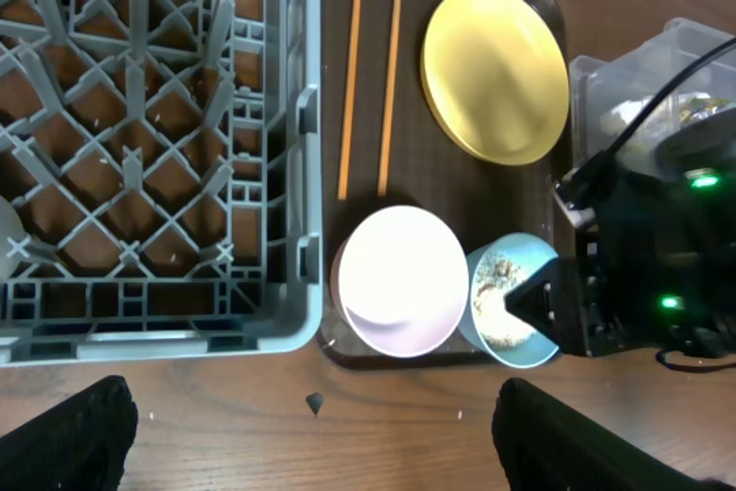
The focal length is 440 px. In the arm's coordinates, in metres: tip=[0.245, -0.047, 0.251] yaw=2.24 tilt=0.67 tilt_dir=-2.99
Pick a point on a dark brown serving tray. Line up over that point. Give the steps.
Dark brown serving tray: pixel (488, 198)
Where the gripper would land: (197, 335)
Offset right in the picture ≈ 0.294 m
Offset up in the picture ≈ 0.123 m
Picture right, in the arm's axes = (cos(yaw), sin(yaw)) = (cos(2.24), sin(2.24)) = (-0.620, 0.784)
Picture up, in the arm's axes = (-sin(yaw), cos(yaw)) = (-0.784, -0.620)
Move = offset right × picture right + offset up × picture up = 0.294 × (-0.620, 0.784) + 0.123 × (-0.784, -0.620) = (-0.279, 0.154) m
New position = tip + move = (0.245, -0.047) + (-0.279, 0.154) = (-0.034, 0.107) m
Length of the move = √((-0.279)² + 0.154²) = 0.319 m
Lined up already (within 0.02 m)? 0.319 ≥ 0.02, so no
